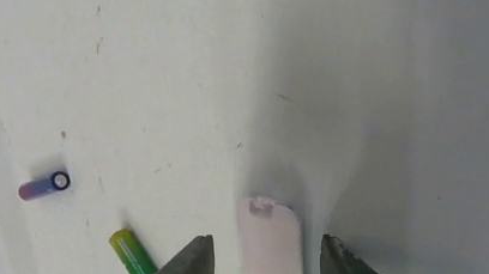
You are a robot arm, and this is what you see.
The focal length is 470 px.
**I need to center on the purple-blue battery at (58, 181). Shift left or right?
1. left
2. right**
1

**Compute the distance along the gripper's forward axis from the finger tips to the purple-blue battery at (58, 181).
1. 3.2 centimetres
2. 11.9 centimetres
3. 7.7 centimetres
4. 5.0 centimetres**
3

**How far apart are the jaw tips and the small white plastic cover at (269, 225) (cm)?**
1.9 centimetres

